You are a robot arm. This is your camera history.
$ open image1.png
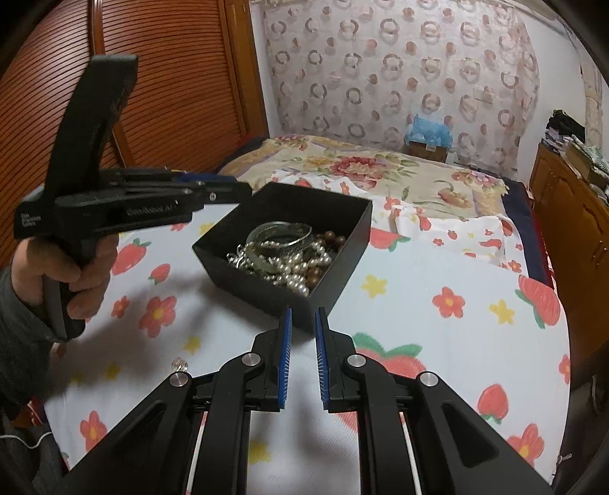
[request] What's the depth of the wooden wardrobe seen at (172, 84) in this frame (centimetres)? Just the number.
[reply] 68.4
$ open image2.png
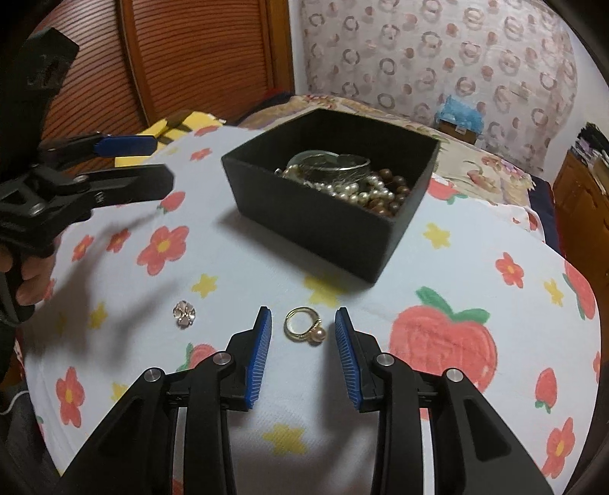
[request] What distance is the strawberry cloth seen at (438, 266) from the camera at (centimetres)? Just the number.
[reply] 15.0
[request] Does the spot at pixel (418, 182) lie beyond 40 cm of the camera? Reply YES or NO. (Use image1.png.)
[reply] YES
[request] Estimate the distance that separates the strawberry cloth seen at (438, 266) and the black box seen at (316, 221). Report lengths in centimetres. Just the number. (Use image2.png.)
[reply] 9.5
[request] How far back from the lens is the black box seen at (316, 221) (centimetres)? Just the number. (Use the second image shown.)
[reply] 13.6
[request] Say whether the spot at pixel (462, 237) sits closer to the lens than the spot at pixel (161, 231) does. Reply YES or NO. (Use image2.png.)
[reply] YES
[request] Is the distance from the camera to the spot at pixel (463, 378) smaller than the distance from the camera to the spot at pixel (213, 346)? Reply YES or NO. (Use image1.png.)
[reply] YES
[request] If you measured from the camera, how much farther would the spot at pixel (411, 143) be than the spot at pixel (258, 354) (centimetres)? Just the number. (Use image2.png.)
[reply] 8.6
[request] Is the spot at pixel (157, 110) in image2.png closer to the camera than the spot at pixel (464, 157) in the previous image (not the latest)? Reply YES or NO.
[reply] YES
